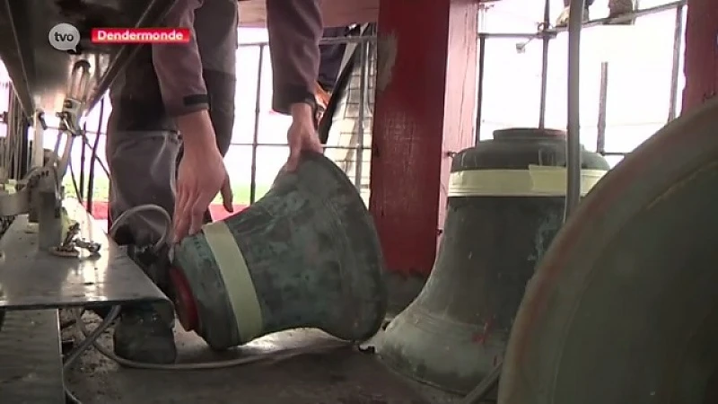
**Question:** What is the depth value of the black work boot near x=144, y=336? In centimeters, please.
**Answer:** 185.5 centimeters.

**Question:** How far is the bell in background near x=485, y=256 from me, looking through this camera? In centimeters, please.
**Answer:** 189.1 centimeters.

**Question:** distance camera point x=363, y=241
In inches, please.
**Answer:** 75.4 inches.

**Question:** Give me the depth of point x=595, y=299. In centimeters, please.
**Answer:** 109.4 centimeters.

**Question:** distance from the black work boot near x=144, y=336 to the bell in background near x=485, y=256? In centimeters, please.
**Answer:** 58.3 centimeters.

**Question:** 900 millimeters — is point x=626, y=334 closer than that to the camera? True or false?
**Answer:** False.

